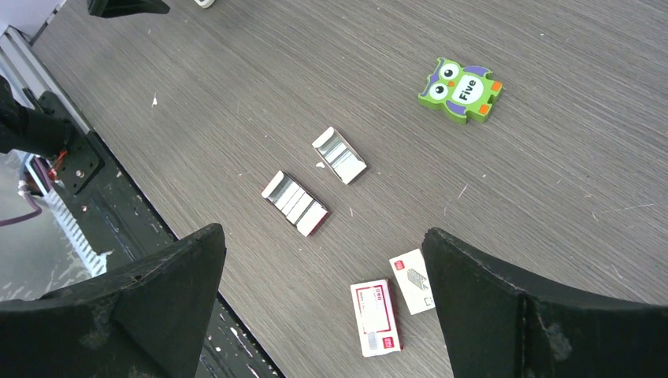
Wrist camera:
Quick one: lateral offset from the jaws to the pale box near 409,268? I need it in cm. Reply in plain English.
Something like 7.8 centimeters to the right.

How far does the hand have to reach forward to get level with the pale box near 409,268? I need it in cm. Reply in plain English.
6.9 centimeters forward.

